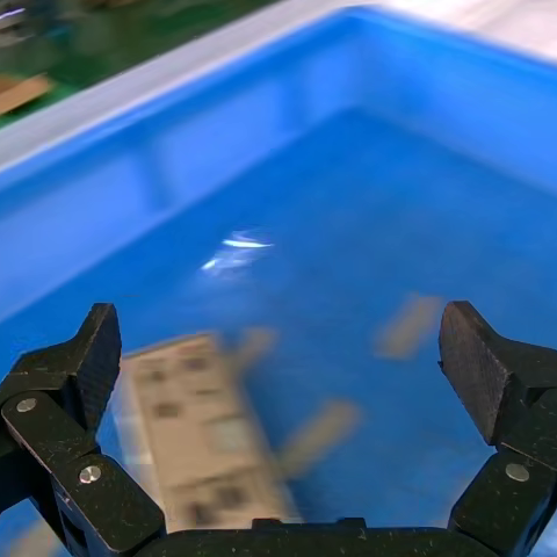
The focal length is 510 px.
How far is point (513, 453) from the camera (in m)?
0.088
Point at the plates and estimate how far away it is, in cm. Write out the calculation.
Position in the image: (202, 434)
Edge pixels: (140, 458), (253, 420)
Span in pixels = sqrt((253 - 140)^2 + (458 - 420)^2) = 119 px
True span: about 4.5 cm
Distance = focal length * true span / span in pixels = 510 * 4.5 / 119 = 19.3 cm
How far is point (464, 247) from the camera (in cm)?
28.7
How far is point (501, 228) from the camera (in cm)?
29.5
